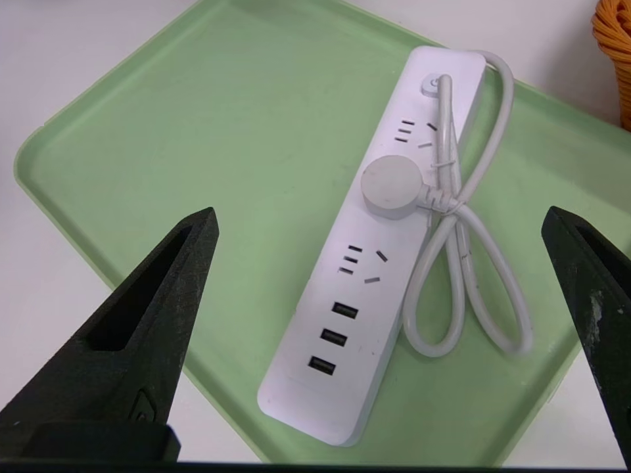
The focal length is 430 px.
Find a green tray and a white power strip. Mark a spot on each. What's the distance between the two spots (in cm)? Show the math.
Green tray: pixel (225, 123), depth ≈ 31.4 cm
White power strip: pixel (319, 386), depth ≈ 19.4 cm
Gap in the image plane ≈ 17.0 cm
Depth gap = 31.4 − 19.4 = 12.0 cm
Distance = √(gap in the image plane² + depth gap²) = √(17.0² + 12.0²) = 20.8 cm
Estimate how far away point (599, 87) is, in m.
0.282
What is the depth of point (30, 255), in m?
0.291
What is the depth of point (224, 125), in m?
0.314
